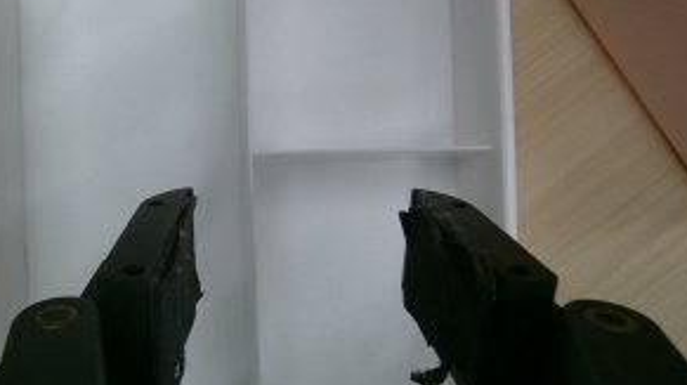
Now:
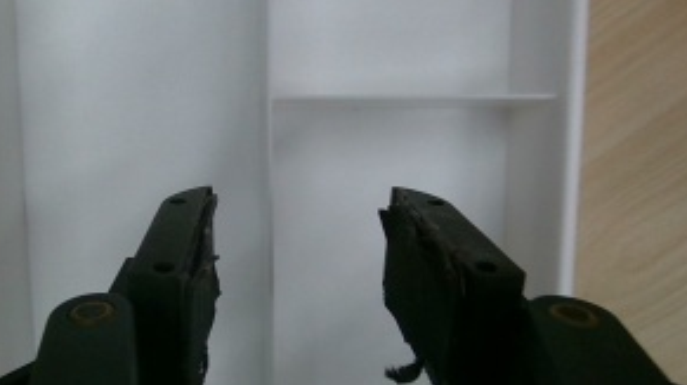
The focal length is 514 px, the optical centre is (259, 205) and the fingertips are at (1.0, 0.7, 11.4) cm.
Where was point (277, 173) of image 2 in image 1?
[258, 214]
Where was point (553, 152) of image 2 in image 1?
[494, 195]
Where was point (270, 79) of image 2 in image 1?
[250, 130]
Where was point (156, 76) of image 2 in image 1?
[147, 127]
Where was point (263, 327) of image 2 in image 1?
[248, 360]
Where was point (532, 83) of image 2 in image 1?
[473, 137]
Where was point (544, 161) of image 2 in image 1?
[487, 203]
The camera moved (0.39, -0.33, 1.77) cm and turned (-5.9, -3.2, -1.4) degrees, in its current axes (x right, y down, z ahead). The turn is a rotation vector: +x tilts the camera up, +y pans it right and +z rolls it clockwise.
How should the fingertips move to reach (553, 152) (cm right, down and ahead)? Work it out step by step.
In image 1: (494, 195)
Lens distortion: small
Corrected for the turn = (494, 195) rotated by (5.9, 3.2, 1.4) degrees = (532, 147)
Parallax in x = 532 - 553 = -21 px
Pixels from centre = 532 - 259 = 273 px
Depth = (focal length · move right - pixels from centre · move ahead) / parallax = (514 · 0.39 - 273 · 1.77) / (-21) = (200.46 - 483.21) / (-21) = -282.75 / (-21) = 13.5 cm
Right of the camera = (x - centre x) · depth / focal length = (553 - 259) · 13.5 / 514 = 7.7 cm
Down from the camera = (y - centre y) · depth / focal length = (152 - 205) · 13.5 / 514 = -1.4 cm
Offset = (right, down, depth) - fingertips = (7.7, -1.4, 13.5) - (1.0, 0.7, 11.4) = (6.7, -2.1, 2.1) cm
Between the fingers? no
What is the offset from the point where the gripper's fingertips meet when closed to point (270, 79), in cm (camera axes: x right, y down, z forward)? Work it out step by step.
In image 1: (250, 130)
Lens distortion: small, but there's too little parallax to triangulate reliably
Depth ≈ 14.5 cm
Right of the camera = (x - centre x) · depth / focal length = (270 - 259) · 14.5 / 514 = 0.3 cm
Down from the camera = (y - centre y) · depth / focal length = (79 - 205) · 14.5 / 514 = -3.6 cm
Offset = (right, down, depth) - fingertips = (0.3, -3.6, 14.5) - (1.0, 0.7, 11.4) = (-0.7, -4.3, 3.1) cm
Between the fingers? no
